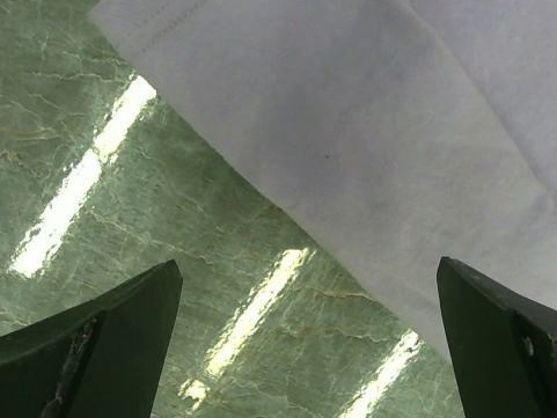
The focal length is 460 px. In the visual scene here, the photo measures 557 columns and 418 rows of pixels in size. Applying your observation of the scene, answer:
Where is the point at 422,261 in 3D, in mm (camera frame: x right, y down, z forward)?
(68, 25, 210)

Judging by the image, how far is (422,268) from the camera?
21.1cm

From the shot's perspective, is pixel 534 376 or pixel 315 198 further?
pixel 315 198

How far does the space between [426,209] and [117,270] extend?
138 millimetres

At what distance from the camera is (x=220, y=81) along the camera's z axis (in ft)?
0.592

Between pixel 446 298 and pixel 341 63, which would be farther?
pixel 341 63

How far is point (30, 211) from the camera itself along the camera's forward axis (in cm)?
18.4

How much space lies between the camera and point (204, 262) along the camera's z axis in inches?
7.79

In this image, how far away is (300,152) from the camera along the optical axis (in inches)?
7.53

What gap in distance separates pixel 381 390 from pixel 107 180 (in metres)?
0.164

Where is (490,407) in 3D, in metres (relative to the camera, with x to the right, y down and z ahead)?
(0.050, 0.047, 0.103)

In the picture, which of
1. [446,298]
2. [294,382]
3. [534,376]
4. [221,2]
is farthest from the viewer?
[294,382]

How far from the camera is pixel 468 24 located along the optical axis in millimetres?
187

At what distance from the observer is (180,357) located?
207 millimetres

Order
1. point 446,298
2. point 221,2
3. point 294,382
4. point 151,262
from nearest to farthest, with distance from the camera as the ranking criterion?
1. point 446,298
2. point 221,2
3. point 151,262
4. point 294,382

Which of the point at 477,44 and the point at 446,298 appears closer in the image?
the point at 446,298

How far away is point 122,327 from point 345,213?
11.6 centimetres

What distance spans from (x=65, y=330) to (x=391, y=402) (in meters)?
0.186

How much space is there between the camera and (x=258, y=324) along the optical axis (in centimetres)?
20.8

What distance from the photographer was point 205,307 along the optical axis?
7.98 inches

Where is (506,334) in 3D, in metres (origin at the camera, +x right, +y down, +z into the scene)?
(0.049, 0.027, 0.093)

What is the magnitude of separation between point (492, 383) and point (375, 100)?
12.5 centimetres

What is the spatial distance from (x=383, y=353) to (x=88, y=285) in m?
0.140
